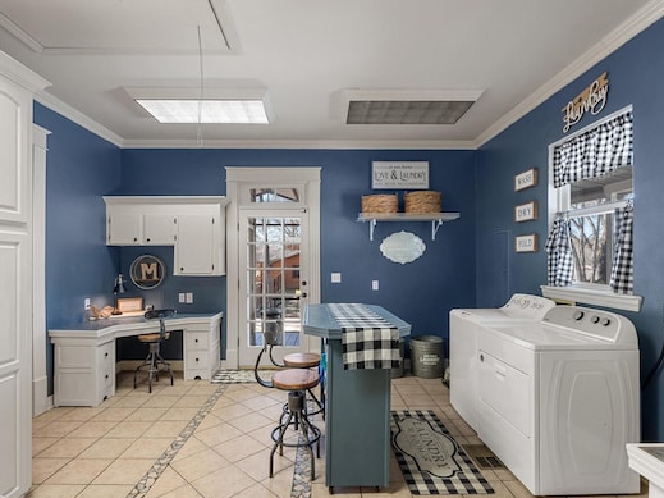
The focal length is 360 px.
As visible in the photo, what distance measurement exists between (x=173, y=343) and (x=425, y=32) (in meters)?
3.97

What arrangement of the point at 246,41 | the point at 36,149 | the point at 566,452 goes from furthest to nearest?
the point at 36,149
the point at 246,41
the point at 566,452

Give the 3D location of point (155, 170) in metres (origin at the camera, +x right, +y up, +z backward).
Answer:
(-2.12, 0.94, -4.30)

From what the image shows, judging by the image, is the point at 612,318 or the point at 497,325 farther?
the point at 497,325

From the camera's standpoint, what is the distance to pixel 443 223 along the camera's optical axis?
14.3 feet

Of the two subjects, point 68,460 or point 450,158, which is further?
point 450,158

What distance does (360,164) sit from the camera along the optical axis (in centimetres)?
435

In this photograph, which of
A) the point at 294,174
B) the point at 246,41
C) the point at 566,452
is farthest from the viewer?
the point at 294,174

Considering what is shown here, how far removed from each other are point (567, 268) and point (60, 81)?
13.9ft

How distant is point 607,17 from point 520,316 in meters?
2.06

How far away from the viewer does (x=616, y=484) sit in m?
1.99

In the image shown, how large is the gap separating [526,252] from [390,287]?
1562 mm

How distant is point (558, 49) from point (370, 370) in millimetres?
2441

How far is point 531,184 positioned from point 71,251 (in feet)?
14.1

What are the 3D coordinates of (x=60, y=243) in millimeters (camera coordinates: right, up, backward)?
(-2504, 47, -3296)

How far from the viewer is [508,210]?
11.9 ft

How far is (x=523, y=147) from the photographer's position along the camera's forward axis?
3322 millimetres

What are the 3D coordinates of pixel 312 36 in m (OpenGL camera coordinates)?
(-0.12, 1.33, -2.27)

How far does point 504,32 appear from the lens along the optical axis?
2249mm

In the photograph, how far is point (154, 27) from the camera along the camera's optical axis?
2134 mm

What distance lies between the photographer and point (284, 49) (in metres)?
2.41

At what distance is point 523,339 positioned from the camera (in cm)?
206

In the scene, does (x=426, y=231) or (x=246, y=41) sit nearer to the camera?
(x=246, y=41)
